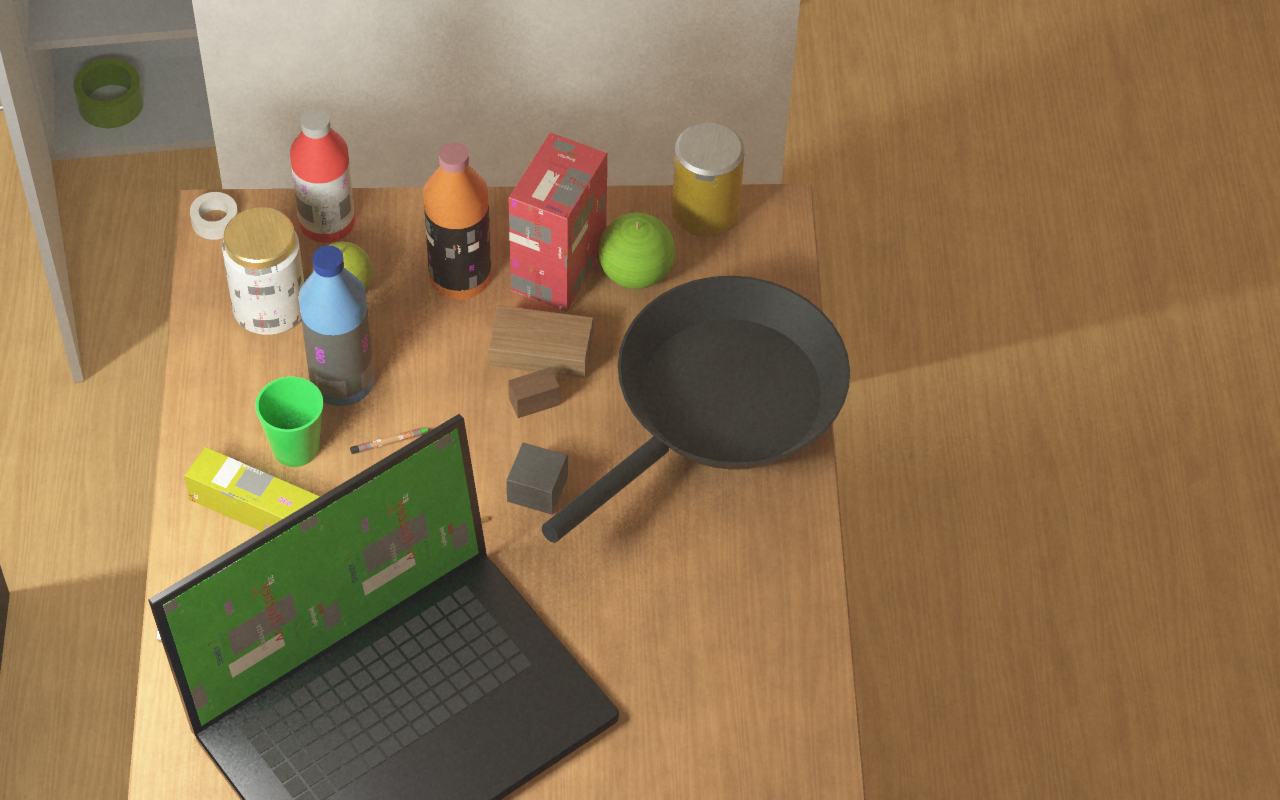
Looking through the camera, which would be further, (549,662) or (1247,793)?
(1247,793)

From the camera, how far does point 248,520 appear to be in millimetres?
2693

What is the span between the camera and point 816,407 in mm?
2797

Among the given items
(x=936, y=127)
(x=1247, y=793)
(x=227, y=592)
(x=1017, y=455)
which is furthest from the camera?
(x=936, y=127)

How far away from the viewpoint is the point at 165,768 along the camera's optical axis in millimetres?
2546

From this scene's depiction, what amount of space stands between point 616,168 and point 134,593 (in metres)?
0.894

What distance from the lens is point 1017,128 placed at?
417.7 centimetres

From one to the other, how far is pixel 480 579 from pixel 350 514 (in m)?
0.207

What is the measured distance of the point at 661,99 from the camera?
332.1 cm

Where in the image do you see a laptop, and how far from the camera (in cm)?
(375, 648), 261.2 cm

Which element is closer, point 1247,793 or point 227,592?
point 227,592

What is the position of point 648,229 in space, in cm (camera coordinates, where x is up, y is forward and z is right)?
(18.0, 283.8, 0.9)

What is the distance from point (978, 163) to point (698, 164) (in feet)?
4.509

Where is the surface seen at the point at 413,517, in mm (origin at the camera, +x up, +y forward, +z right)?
(-112, 2564, -216)

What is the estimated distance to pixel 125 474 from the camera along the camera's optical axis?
3773mm

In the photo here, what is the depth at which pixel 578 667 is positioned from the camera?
2605mm

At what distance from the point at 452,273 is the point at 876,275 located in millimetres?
1294

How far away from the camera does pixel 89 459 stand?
3786mm
